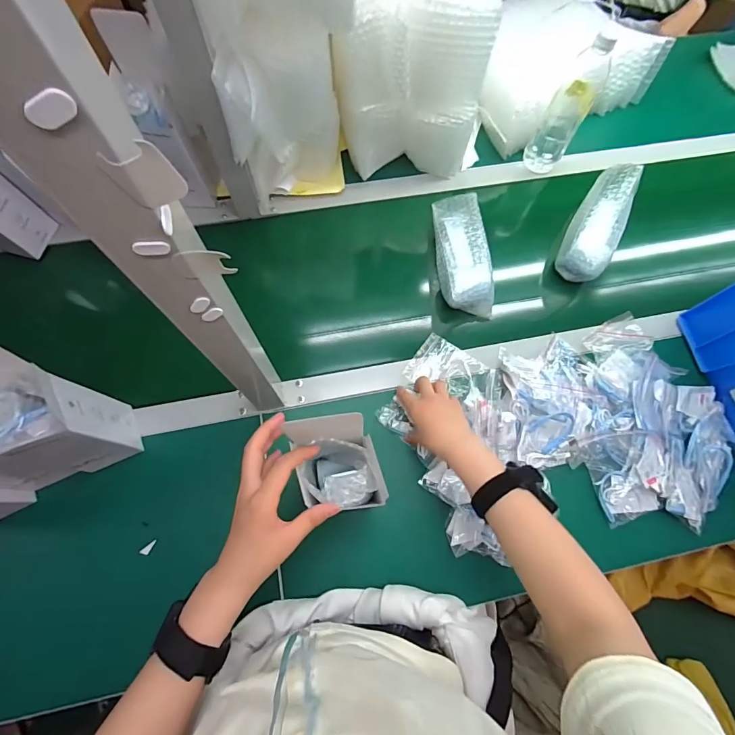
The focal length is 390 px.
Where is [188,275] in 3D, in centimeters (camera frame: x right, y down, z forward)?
(-11.0, -5.6, 24.2)

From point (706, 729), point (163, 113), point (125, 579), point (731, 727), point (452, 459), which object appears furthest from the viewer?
point (731, 727)

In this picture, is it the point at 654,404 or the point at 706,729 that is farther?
the point at 654,404

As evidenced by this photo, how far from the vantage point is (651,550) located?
535mm

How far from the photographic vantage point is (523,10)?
2.254 ft

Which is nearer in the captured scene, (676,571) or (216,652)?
(216,652)

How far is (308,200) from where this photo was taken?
69.8 centimetres

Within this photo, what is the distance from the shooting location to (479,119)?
2.451ft

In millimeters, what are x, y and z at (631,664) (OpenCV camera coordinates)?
(162, 182, 240)

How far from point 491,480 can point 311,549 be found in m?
0.275

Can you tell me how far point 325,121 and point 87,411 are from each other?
0.528 m

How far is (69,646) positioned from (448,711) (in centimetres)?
91.1

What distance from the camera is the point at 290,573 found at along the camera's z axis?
0.528 metres

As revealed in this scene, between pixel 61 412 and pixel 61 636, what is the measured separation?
26.78 inches

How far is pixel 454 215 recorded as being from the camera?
2.115 feet

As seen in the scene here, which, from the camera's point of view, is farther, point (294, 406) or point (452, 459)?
point (294, 406)

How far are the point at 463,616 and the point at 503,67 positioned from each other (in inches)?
33.41

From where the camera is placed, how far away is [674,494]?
1.754ft

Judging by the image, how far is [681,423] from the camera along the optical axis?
22.11 inches

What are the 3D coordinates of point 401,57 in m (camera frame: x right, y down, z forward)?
(0.045, -0.409, 0.518)

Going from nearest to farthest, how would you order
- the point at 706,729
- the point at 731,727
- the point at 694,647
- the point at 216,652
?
the point at 706,729, the point at 216,652, the point at 731,727, the point at 694,647

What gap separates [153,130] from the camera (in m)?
0.542

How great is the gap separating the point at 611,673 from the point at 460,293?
44.2 cm
